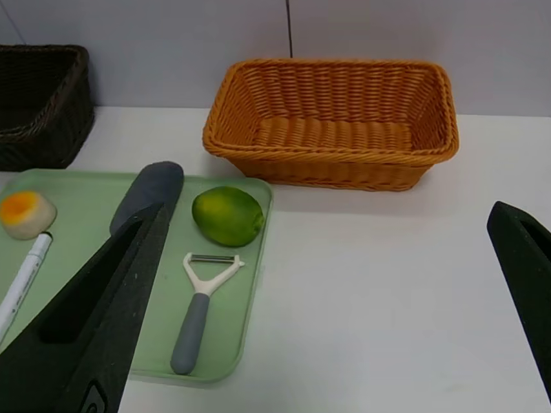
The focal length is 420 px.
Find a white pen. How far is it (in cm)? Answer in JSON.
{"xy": [18, 288], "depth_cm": 46.2}
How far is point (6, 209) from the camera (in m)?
0.506
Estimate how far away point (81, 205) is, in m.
0.549
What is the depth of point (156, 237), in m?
0.118
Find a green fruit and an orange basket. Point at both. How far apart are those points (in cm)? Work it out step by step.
Green fruit: pixel (227, 214), depth ≈ 45.9 cm
Orange basket: pixel (331, 123), depth ≈ 62.2 cm
Gap across the image ≈ 19.2 cm
Depth gap = 62.2 - 45.9 = 16.3 cm
Distance = √(gap across the image² + depth gap²) = √(19.2² + 16.3²) = 25.2 cm
